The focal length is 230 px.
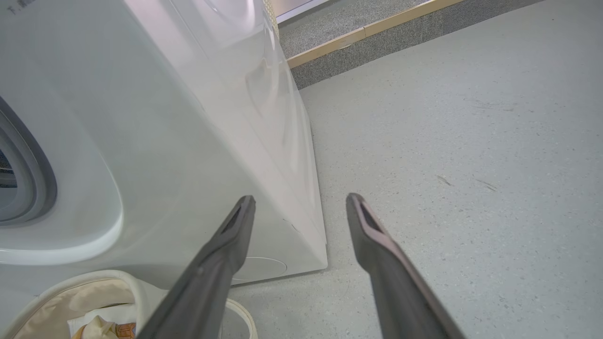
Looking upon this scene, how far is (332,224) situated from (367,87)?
17.92 inches

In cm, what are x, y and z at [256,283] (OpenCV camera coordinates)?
(-8.0, 21.6, 43.4)

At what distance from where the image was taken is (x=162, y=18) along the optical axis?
139 mm

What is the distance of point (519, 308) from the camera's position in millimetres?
291

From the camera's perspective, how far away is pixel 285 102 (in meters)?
0.43

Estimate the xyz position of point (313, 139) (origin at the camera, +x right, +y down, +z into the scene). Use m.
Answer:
(0.038, -0.079, 0.637)

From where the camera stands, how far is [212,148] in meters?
0.17

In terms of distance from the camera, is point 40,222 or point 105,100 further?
point 40,222

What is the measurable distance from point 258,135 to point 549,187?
481 millimetres

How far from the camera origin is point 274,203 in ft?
0.77

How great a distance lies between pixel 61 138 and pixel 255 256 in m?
0.24

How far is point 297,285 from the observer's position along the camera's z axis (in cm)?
40.9

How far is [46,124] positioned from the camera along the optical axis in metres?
0.17

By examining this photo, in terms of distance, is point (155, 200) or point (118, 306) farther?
point (118, 306)

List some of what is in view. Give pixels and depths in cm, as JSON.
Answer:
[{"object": "big white front-loading washing machine", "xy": [189, 141], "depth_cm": 16.6}, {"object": "wood-coloured edging strip", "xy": [367, 32], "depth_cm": 72.1}]

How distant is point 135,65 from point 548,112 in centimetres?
68.6

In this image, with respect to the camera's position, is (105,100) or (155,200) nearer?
(105,100)

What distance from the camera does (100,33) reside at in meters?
0.11
